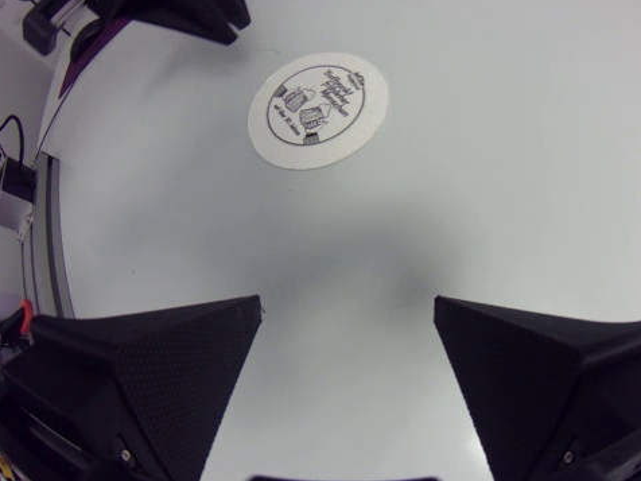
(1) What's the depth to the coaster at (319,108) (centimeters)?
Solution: 19cm.
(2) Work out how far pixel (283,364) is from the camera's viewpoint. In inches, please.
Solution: 7in.
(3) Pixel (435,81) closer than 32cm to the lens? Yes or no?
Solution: Yes.
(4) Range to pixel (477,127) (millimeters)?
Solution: 161mm.
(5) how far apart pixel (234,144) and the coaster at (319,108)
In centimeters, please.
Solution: 7cm.
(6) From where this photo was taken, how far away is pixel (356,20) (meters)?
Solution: 0.21m.
